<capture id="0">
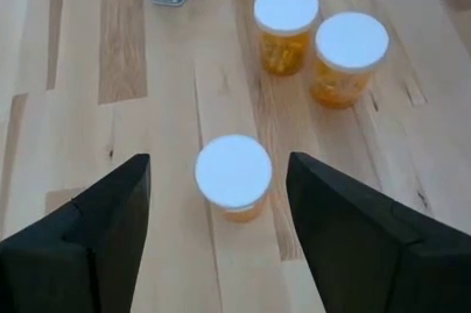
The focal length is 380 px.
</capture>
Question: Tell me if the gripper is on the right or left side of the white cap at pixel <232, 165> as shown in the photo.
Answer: left

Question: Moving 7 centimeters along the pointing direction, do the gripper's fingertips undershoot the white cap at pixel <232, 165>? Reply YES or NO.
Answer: YES

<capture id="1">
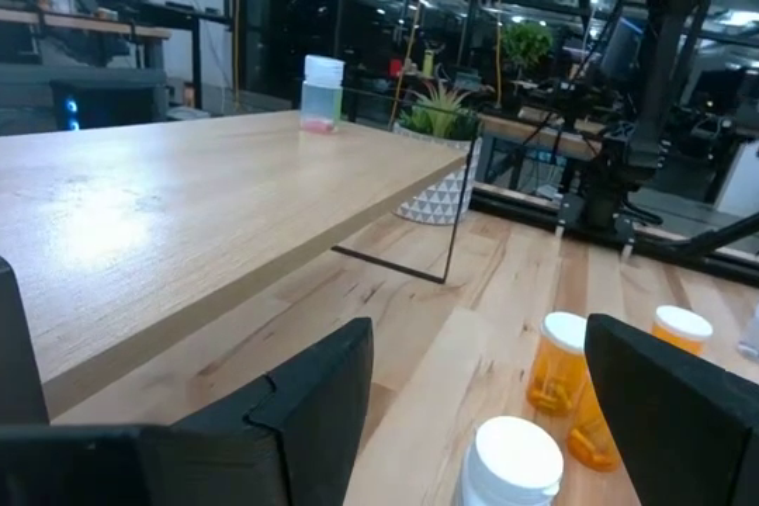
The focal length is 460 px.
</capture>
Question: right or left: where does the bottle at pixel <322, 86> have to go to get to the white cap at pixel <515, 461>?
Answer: right

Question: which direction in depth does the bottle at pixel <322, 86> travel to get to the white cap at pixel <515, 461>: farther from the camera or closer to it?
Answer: closer

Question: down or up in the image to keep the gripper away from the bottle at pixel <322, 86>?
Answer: down

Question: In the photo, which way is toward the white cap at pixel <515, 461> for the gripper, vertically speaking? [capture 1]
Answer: down

